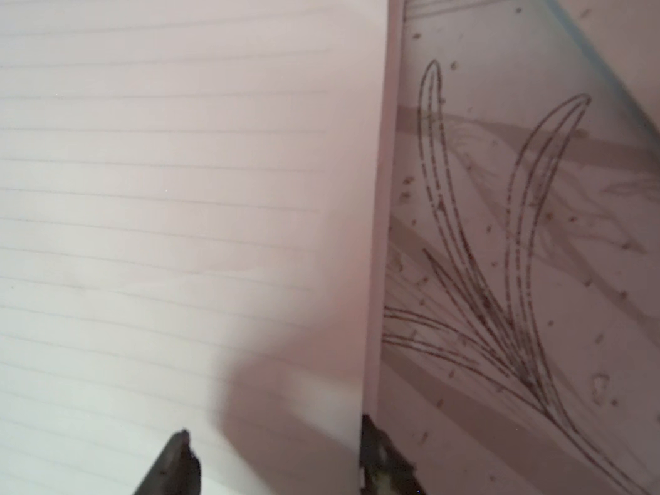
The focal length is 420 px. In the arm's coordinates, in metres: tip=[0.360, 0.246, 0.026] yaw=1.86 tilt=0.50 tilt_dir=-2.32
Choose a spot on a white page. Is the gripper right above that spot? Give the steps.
White page: pixel (104, 40)
Going straight down, the gripper lands at: (290, 430)
Gap right in the image ≈ -0.046 m
Gap up in the image ≈ 0.091 m
Image right, in the arm's axes = (cos(yaw), sin(yaw)) = (cos(1.86), sin(1.86)) = (-0.285, 0.958)
Image up, in the arm's axes = (-sin(yaw), cos(yaw)) = (-0.958, -0.285)
Move = gap right · image right + gap up · image up = -0.046 · (-0.285, 0.958) + 0.091 · (-0.958, -0.285) = (-0.074, -0.070) m
Goal = tip + move = (0.360, 0.246) + (-0.074, -0.070) = (0.286, 0.176) m
Length of the move = √((-0.074)² + (-0.070)²) = 0.102 m
Lined up (within 0.02 m)? 0.102 ≥ 0.02, so no
